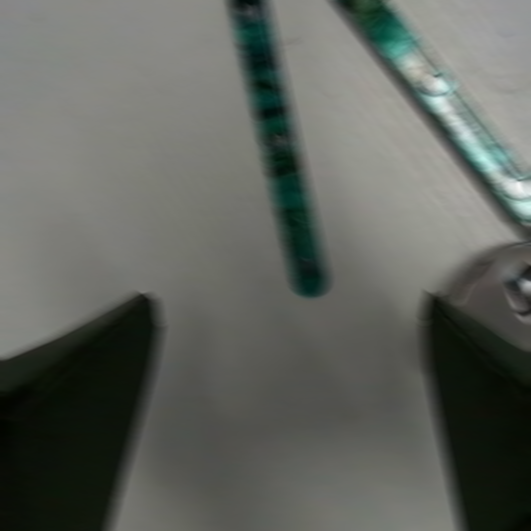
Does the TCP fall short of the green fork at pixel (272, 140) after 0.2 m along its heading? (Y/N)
N.
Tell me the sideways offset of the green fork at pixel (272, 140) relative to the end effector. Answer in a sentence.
Measured left/right from the fingertips, the green fork at pixel (272, 140) sits 0.009 m left.
